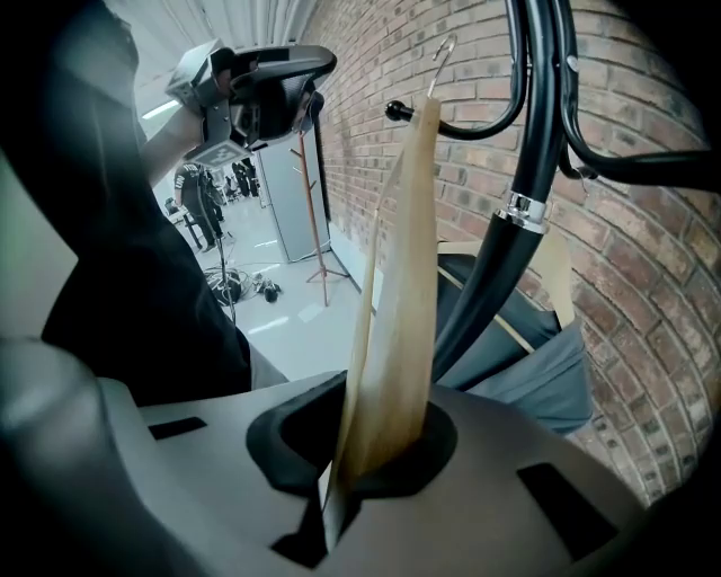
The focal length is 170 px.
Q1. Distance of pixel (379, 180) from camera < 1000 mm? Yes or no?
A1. Yes.

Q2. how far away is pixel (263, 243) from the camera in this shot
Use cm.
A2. 224.6 cm.

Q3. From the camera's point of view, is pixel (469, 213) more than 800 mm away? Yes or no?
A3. No.

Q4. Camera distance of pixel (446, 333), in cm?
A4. 22.6 cm.

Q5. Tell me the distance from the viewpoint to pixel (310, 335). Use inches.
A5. 46.1 in.

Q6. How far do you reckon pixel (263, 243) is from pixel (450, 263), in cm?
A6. 256.5 cm.

